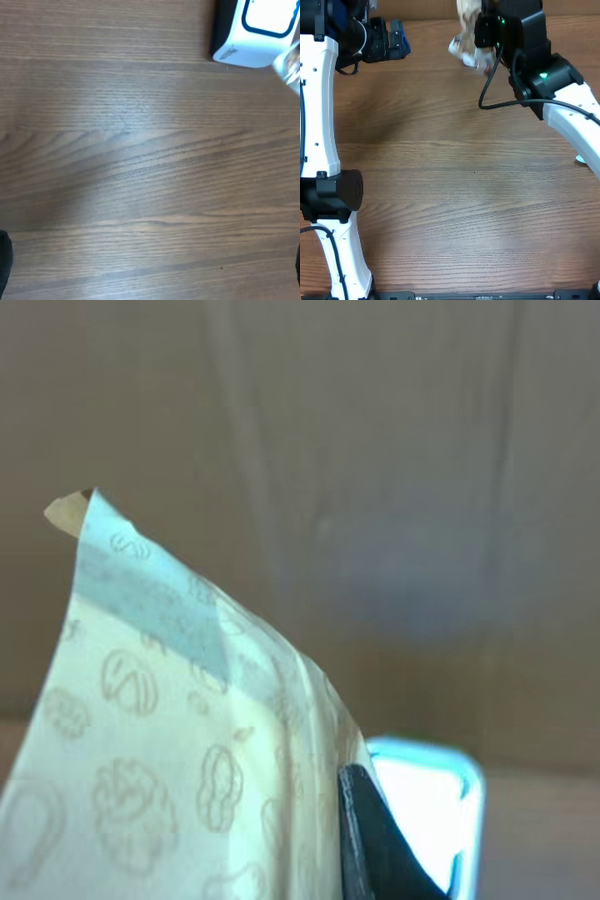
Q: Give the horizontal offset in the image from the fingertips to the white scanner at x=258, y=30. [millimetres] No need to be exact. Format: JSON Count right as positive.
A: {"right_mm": 132}
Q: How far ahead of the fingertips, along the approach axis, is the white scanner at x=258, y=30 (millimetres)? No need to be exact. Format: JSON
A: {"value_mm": 290}
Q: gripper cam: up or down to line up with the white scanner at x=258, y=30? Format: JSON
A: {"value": "up"}
